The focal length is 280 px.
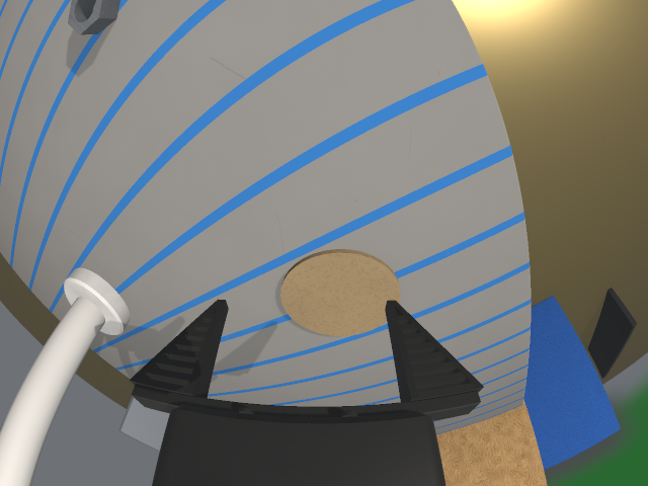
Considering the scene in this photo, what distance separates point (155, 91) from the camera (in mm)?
126

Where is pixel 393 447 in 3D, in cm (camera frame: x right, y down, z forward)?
(2.1, 6.0, 6.5)

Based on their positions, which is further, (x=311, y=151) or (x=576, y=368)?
(x=576, y=368)

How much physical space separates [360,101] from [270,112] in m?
0.05

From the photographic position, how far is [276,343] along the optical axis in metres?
0.25

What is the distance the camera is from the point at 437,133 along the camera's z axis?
0.14 metres

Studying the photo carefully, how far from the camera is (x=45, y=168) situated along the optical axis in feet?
0.50

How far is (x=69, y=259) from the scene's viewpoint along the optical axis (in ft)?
0.69

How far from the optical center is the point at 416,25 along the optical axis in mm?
104

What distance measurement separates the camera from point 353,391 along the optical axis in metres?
0.31

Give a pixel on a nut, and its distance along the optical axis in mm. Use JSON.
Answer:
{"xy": [101, 23], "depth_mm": 89}

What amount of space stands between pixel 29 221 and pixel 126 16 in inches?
10.06

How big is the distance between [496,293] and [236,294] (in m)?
0.22

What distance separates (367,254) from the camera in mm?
184

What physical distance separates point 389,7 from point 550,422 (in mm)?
1391

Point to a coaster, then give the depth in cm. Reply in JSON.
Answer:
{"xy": [339, 292], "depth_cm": 20.2}

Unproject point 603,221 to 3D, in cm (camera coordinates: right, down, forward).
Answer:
(133.1, -10.3, 83.9)

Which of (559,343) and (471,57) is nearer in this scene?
(471,57)

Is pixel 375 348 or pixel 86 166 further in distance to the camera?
pixel 375 348
